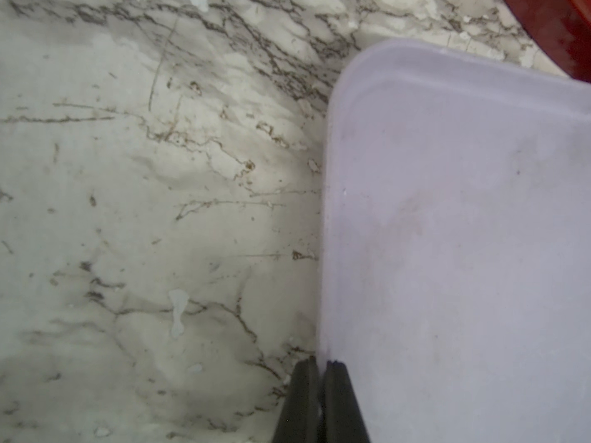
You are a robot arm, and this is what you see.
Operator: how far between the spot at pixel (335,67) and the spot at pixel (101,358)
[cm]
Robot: 13.7
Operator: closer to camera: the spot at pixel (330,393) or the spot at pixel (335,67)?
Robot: spot at pixel (330,393)
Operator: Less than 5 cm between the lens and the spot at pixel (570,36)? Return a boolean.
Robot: False
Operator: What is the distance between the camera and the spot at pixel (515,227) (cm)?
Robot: 11.7
